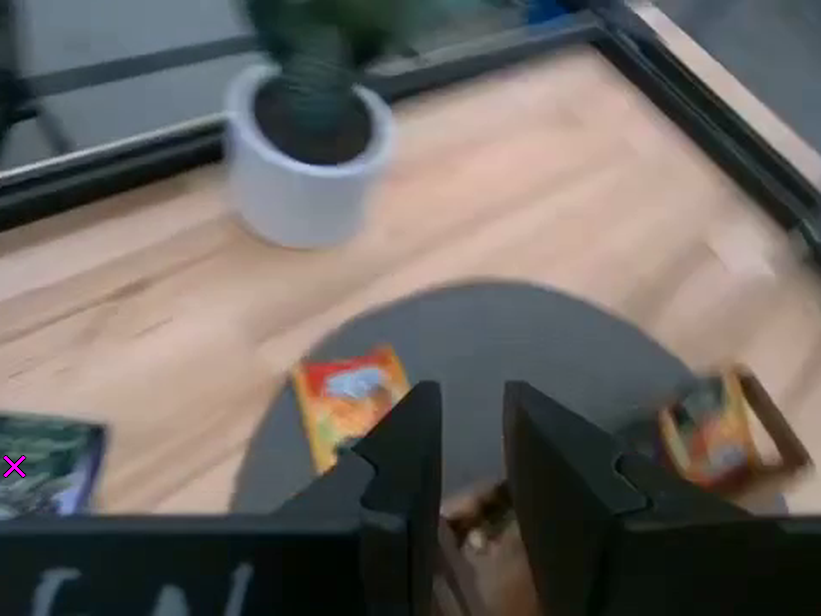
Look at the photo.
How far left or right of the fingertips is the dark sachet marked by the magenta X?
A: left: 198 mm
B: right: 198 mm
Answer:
A: left: 198 mm
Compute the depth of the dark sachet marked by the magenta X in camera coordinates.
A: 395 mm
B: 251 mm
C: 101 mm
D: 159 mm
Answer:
B: 251 mm
